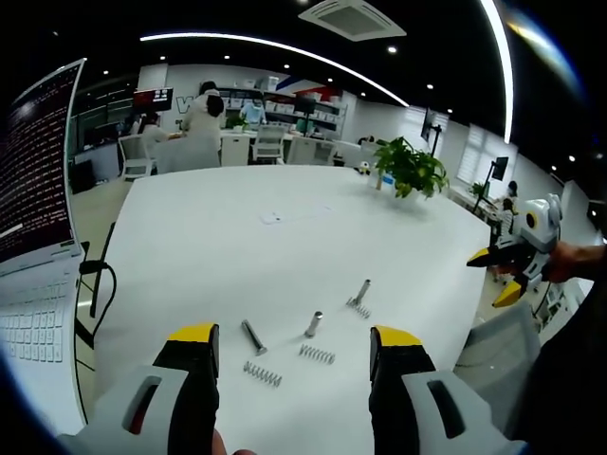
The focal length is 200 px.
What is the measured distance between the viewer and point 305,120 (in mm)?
3688

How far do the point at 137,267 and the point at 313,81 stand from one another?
22.407 feet

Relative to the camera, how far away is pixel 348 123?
6337mm

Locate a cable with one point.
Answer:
[115,284]

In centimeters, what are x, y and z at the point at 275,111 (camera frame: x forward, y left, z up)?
(479.3, 63.6, 351.0)

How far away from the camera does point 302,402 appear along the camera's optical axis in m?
0.195

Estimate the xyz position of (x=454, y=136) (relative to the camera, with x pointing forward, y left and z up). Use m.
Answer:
(3.730, -4.308, 2.751)

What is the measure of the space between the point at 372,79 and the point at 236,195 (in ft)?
18.178

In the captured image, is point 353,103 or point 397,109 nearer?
point 397,109

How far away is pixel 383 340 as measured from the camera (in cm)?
8.2

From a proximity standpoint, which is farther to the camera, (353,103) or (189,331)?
(353,103)

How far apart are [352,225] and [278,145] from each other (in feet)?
8.923

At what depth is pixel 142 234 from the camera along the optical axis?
1.348 ft

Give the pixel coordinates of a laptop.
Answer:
(39, 238)

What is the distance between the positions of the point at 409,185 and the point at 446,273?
45.8 cm

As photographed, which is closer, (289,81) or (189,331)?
(189,331)

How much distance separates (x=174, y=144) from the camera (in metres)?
0.908

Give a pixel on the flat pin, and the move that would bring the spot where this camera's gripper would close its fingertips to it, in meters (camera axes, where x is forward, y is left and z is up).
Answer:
(252, 336), offset (0.148, 0.071, -0.089)

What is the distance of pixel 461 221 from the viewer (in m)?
1.022

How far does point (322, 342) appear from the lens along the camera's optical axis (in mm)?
281
